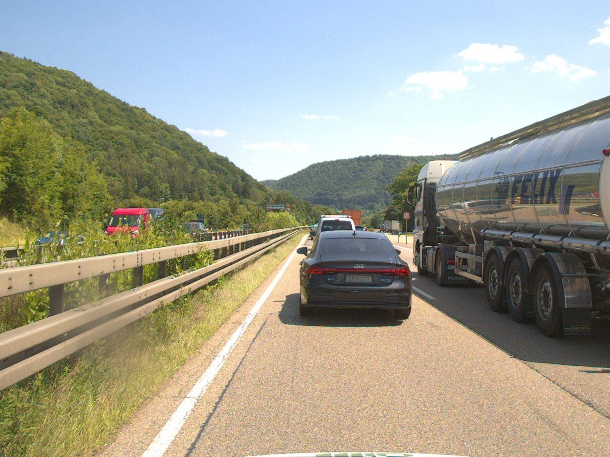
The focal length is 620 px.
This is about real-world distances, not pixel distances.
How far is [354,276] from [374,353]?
2033 mm

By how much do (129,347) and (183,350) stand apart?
0.65m

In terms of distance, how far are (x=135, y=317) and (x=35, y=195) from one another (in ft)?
175

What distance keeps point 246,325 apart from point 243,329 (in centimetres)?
34

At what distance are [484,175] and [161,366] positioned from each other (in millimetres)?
8738

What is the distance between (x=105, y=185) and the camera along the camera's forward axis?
73961 millimetres

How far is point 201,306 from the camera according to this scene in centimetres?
945

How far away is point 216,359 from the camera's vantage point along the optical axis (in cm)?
709

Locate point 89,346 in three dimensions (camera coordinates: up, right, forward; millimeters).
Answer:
(-978, -1874, 5440)

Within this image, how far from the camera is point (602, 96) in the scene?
30.6 ft

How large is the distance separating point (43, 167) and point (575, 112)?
188 ft

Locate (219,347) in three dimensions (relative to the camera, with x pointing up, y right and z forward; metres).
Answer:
(-1.42, -1.06, 7.75)

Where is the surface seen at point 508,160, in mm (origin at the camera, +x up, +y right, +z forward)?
(1250, 3912, 11711)

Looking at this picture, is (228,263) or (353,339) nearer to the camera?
(353,339)

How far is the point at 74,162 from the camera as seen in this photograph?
63491mm

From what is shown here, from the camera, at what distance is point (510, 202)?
11.1m

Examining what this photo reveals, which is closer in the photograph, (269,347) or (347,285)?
(269,347)

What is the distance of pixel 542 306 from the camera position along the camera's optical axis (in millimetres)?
9197

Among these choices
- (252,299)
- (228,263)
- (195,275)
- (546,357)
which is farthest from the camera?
(228,263)

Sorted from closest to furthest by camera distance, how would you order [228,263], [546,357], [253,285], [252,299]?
1. [546,357]
2. [252,299]
3. [228,263]
4. [253,285]

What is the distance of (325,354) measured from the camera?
724 cm

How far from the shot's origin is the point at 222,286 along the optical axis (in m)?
12.6

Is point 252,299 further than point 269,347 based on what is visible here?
Yes
